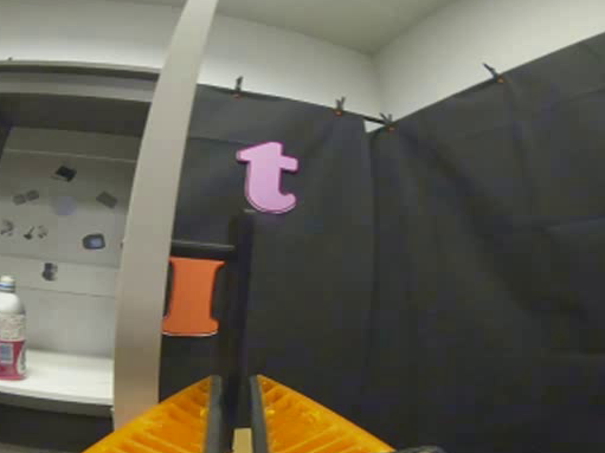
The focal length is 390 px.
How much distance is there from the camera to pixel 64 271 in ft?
2.038

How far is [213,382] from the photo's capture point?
126 millimetres

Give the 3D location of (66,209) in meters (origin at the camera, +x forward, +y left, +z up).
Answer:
(0.645, 0.464, 0.040)

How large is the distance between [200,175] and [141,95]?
15.24 inches

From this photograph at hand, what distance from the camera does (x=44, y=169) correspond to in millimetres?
637

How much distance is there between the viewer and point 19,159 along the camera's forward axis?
61.4 cm

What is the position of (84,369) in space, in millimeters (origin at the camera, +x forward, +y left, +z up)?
(528, 364, -284)

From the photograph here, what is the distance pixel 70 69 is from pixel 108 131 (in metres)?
0.230

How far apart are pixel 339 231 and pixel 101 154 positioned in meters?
0.660

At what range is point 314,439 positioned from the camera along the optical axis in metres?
0.089

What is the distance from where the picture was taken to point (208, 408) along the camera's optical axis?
108mm

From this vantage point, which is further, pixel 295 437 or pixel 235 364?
pixel 235 364

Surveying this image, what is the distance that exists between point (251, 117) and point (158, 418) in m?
1.009

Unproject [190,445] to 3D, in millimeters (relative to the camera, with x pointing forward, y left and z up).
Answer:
(84, 28, -68)

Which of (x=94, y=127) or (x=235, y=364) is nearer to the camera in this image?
(x=235, y=364)

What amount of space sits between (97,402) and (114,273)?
317mm

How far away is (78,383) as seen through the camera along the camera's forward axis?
45.4cm

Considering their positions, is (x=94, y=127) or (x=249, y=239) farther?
(x=94, y=127)

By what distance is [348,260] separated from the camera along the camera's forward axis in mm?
1054

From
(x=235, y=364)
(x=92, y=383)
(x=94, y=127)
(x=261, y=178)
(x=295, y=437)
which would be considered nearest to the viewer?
(x=295, y=437)

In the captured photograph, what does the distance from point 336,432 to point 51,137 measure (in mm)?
829

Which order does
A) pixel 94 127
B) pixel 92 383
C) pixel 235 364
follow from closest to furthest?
pixel 235 364
pixel 92 383
pixel 94 127

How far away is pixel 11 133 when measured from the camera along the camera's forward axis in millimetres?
611
